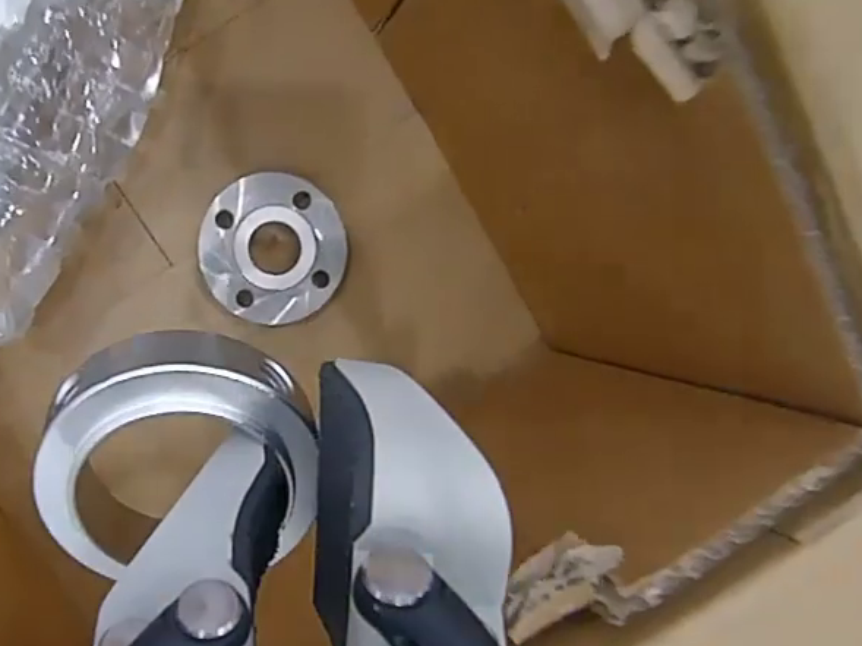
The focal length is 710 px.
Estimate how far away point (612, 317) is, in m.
0.23
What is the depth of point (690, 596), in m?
0.16
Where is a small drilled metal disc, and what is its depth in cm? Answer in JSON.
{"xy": [215, 252], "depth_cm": 27.0}
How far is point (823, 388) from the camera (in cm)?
15.7
